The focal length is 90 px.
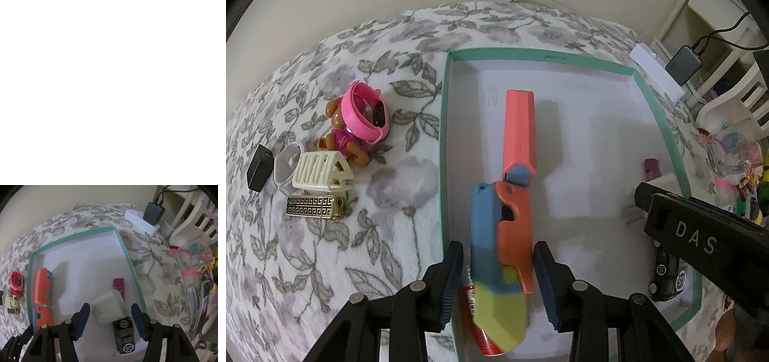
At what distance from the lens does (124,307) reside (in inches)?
4.30

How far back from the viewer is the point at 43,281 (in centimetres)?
12.7

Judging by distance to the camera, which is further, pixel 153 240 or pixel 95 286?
pixel 153 240

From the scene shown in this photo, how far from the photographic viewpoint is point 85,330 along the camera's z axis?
12.9 cm

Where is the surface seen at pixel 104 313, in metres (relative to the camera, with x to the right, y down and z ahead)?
(-0.006, 0.054, 0.108)

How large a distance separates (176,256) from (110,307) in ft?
0.81

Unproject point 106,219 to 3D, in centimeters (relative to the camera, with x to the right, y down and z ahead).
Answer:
(-0.8, -17.8, 24.2)

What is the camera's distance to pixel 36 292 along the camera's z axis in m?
0.11

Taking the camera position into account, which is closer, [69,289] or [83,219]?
[69,289]

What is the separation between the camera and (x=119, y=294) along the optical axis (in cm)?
12.1

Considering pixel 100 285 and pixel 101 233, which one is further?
pixel 101 233

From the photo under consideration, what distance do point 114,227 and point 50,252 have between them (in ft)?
0.57

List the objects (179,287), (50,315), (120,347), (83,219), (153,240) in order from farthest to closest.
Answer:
(83,219) → (153,240) → (179,287) → (50,315) → (120,347)

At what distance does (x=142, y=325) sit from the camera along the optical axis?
2.54 inches

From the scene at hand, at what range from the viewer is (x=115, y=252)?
7.48 inches

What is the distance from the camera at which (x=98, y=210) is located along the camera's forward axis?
0.27 metres

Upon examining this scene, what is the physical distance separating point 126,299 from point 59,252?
19.1 centimetres

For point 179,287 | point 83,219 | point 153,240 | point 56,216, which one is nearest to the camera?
point 179,287

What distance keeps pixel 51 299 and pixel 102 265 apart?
0.13 meters

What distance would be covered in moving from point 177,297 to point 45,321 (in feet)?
0.97

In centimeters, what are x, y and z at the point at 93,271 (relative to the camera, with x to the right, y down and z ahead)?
(-3.0, -0.4, 17.1)

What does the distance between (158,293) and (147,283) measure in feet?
0.11

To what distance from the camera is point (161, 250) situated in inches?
8.03
